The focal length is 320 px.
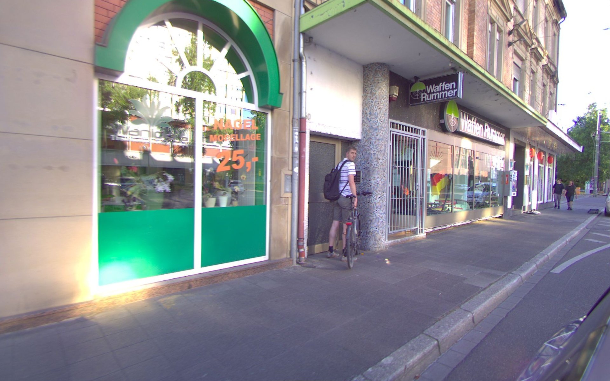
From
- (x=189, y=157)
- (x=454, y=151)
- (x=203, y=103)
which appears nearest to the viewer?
(x=203, y=103)

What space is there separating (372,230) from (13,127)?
5547 millimetres

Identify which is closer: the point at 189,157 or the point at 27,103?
the point at 27,103

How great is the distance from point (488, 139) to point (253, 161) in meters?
9.65

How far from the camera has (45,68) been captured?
2.90m

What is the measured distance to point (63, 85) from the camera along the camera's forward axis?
2.98 m

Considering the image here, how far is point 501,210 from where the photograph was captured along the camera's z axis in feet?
40.1

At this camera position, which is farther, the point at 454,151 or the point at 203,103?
the point at 454,151

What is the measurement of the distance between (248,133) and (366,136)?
9.18ft

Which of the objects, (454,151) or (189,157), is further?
(454,151)

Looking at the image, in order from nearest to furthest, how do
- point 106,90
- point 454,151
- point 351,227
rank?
point 106,90, point 351,227, point 454,151

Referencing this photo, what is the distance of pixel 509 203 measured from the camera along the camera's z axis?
13.0m

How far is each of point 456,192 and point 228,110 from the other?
8.62 metres

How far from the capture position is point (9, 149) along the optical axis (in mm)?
2727

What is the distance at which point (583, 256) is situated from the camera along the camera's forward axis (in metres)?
6.58

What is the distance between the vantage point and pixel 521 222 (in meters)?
11.5

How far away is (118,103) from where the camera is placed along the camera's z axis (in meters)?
8.86

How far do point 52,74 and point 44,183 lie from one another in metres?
0.98

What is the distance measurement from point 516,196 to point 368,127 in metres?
13.3

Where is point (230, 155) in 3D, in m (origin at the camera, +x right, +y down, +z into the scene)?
(-1.18, -0.51, 5.28)

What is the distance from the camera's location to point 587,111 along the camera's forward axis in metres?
52.9

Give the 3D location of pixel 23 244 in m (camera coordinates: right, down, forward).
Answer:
(-2.47, 0.50, 2.81)

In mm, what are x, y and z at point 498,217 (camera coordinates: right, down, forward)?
(7878, 1163, 12581)
